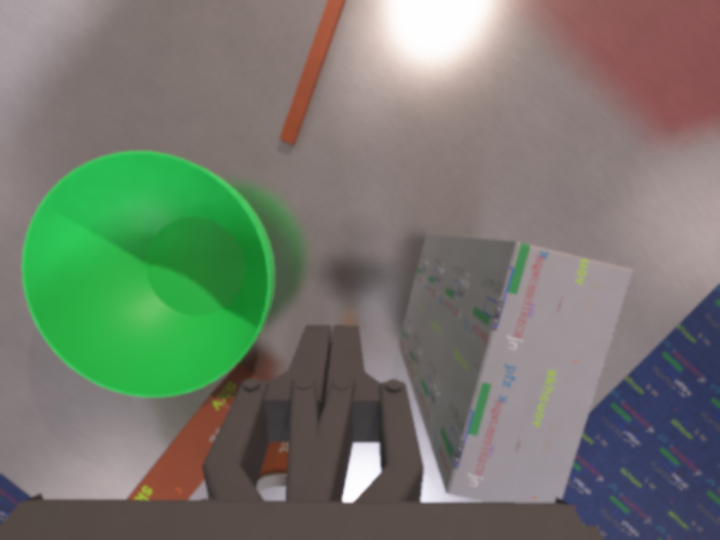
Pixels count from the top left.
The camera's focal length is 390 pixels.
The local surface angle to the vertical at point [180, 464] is 90 degrees.
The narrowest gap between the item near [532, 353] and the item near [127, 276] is 103 mm.
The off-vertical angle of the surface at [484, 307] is 0 degrees.
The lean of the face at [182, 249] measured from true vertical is 90 degrees.
